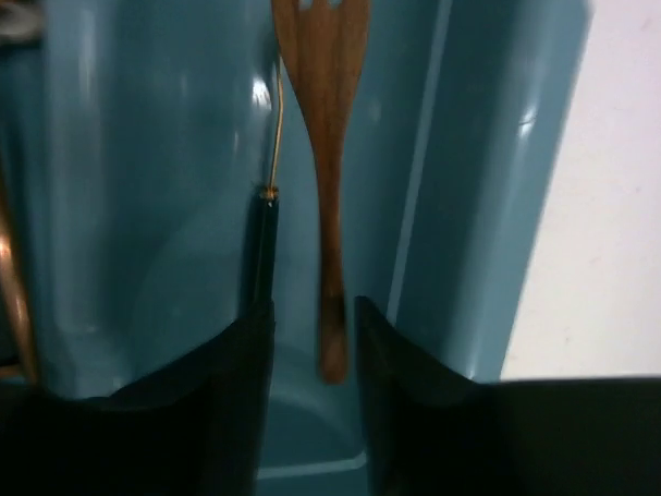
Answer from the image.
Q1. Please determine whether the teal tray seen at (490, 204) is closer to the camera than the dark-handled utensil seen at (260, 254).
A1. yes

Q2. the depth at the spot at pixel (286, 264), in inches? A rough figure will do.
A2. 8 in from the camera.

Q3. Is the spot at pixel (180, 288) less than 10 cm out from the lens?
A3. no

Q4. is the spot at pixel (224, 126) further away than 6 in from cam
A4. yes

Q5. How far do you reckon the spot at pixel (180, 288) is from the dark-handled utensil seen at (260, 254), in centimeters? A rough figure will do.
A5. Looks like 4 cm.

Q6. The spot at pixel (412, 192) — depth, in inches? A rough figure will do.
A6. Approximately 7 in.

